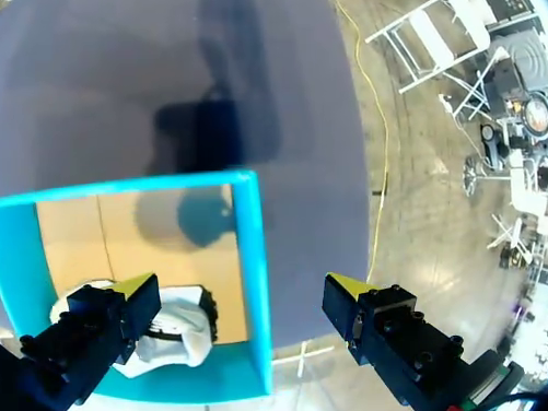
### At what distance from the camera does the surface at <171, 181> appear, in cm? Roughly is fine. Leave out the unit.
18

### Say how much deeper the surface at <318, 373> sits than the surface at <208, 354>. Give it in cm. Roughly is fine. Leave out the unit.
113

### Tell me how far into the scene the surface at <149, 3> sits, measured from the camera. Give it in cm. Roughly is fine. Leave out the unit.
25

